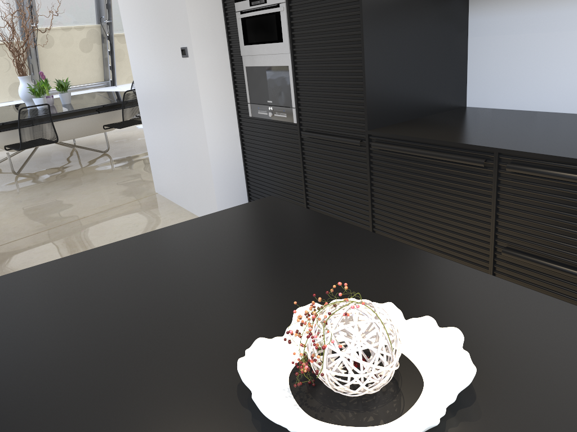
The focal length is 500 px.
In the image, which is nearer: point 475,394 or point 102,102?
point 475,394

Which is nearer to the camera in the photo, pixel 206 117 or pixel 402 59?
pixel 402 59

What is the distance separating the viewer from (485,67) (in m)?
2.87

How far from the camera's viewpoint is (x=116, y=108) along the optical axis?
665 cm

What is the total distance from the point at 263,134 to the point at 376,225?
1168 millimetres

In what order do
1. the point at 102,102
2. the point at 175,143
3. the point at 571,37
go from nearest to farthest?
the point at 571,37, the point at 175,143, the point at 102,102

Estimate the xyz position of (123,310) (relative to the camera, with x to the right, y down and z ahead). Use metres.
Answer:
(-0.35, 0.20, 1.05)

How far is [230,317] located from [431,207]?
166 cm

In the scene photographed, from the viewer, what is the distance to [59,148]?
8.15 m

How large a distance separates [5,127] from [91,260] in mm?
5249

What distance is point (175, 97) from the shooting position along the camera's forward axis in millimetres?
3949

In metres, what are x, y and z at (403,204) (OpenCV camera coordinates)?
(0.59, -0.06, 2.57)

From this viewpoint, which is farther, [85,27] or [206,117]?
[85,27]

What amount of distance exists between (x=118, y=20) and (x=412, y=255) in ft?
34.2

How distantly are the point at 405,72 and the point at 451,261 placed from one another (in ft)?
5.96

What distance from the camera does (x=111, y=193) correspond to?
17.1ft

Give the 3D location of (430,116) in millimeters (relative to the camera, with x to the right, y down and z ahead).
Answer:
(808, -570, 2847)

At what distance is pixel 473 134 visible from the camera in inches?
90.7

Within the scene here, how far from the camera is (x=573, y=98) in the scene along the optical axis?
8.26 ft

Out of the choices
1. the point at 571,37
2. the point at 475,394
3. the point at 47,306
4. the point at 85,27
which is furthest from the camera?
the point at 85,27

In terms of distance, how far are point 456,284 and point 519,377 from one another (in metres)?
0.29

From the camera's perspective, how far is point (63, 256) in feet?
12.1

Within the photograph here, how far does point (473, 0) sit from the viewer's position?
2817 mm
